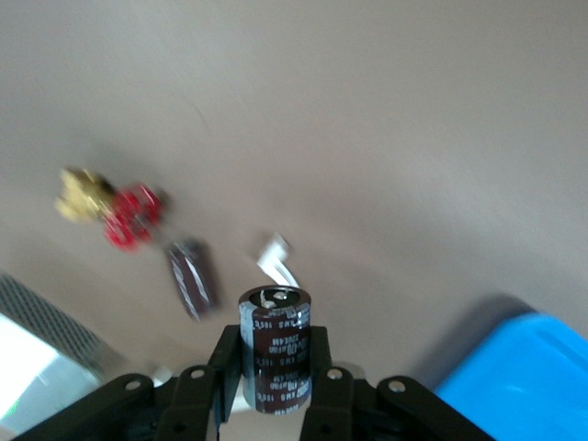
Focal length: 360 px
How far is the electrolytic capacitor at column 274, row 347 from me, looking through this camera (cm)? Reply in plain English.

I'd estimate 13.8cm.

how far the electrolytic capacitor at column 274, row 347 from the spot at pixel column 57, row 352
(Unit: cm) Reply in plain English.

That's roughly 25.3cm.

distance camera the spot at pixel column 377, row 306
(Unit: cm) Reply in plain English.

Roughly 33.5cm from the viewpoint.

